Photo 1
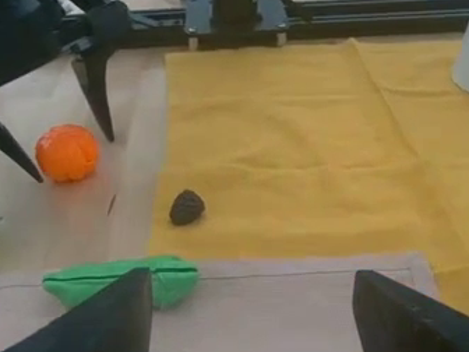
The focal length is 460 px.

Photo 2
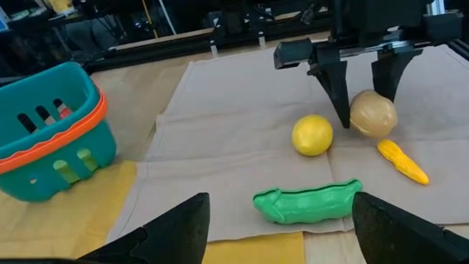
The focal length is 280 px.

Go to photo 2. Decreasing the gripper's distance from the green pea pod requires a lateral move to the right.
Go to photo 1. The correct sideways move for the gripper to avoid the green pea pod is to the right.
